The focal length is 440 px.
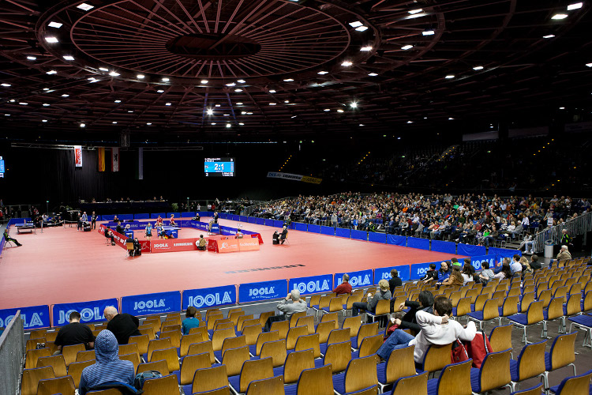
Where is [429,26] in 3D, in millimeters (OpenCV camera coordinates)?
(4656, -5982, 15469)

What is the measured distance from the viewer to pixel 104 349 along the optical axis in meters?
4.71

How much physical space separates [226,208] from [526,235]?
37946mm

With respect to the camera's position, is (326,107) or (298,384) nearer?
(298,384)

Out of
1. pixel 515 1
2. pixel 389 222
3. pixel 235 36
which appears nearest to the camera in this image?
pixel 515 1

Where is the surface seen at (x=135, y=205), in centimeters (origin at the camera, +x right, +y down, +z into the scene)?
(-1900, 89, 5228)

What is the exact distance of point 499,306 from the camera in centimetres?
1034

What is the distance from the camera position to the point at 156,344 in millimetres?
7770

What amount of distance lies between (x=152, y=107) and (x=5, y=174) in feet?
80.9

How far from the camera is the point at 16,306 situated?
1477cm

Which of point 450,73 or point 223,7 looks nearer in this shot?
point 223,7

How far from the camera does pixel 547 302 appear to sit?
1003 cm

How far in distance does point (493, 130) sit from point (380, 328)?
39199mm

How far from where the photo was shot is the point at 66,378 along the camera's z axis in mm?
5500

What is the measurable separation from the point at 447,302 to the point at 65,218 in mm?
47784

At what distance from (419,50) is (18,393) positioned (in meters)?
17.6

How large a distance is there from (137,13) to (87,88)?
14015 mm

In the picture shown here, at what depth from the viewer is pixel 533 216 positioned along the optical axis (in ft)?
84.8

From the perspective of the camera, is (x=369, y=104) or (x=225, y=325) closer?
(x=225, y=325)

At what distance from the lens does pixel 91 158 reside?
5319 centimetres

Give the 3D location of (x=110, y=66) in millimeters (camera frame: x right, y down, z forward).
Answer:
(-8958, -6296, 21297)

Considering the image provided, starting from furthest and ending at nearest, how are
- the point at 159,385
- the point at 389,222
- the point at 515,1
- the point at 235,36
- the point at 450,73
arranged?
the point at 389,222 → the point at 450,73 → the point at 235,36 → the point at 515,1 → the point at 159,385

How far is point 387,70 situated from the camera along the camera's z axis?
22.1m
